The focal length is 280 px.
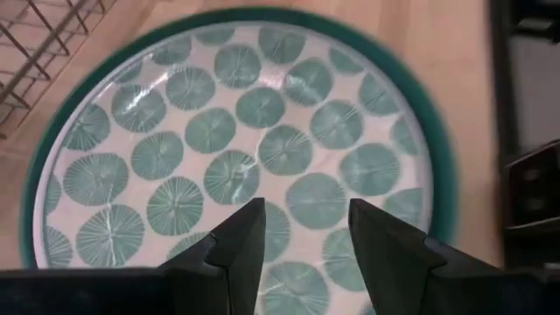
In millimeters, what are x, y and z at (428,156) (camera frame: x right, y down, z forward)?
(83, -2, 160)

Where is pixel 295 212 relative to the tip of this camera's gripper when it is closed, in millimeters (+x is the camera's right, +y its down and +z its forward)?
(-3, 9, 44)

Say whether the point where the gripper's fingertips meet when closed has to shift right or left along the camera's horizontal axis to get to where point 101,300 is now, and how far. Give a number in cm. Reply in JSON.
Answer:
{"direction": "left", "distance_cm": 3.3}

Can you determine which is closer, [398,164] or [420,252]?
[420,252]

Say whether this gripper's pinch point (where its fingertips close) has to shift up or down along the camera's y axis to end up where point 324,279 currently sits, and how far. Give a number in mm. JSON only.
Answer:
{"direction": "down", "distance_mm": 42}

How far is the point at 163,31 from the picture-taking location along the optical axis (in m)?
0.21

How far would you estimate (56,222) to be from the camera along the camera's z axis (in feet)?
0.52

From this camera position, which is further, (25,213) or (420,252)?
(25,213)

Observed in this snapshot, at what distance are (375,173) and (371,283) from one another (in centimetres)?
8.7

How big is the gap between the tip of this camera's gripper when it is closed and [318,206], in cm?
4.7

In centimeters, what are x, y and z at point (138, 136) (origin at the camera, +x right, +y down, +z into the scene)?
(-9.4, -1.6, 18.4)

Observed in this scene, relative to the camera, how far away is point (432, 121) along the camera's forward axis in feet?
0.55

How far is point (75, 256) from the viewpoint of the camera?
15.3 cm

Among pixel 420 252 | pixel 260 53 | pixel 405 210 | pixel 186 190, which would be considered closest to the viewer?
pixel 420 252

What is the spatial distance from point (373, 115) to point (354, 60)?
0.140ft

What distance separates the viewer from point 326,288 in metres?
0.14

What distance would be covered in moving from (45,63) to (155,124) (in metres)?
0.16

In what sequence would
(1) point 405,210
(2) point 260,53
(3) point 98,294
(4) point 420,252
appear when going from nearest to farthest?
1. (3) point 98,294
2. (4) point 420,252
3. (1) point 405,210
4. (2) point 260,53

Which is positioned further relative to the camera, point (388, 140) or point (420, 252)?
point (388, 140)

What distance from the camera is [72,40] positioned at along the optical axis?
263 mm

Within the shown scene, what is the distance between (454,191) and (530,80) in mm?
152

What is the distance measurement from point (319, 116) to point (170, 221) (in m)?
0.11

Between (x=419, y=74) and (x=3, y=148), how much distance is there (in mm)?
331

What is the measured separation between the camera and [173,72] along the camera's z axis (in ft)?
0.65

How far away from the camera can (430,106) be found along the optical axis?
172 mm

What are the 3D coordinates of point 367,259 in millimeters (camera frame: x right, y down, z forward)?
(26, 31, 89)

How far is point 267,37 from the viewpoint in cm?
20.4
